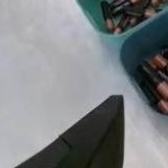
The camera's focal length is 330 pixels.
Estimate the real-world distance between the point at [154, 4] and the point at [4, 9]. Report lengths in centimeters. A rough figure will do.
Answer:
21 centimeters
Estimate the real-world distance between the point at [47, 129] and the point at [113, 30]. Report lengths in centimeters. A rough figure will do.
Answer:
14 centimeters
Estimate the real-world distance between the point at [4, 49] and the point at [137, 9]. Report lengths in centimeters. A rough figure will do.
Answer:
18 centimeters
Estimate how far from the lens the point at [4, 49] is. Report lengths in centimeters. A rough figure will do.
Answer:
46 centimeters
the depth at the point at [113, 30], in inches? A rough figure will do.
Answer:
16 inches
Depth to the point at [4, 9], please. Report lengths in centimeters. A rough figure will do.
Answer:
48 centimeters
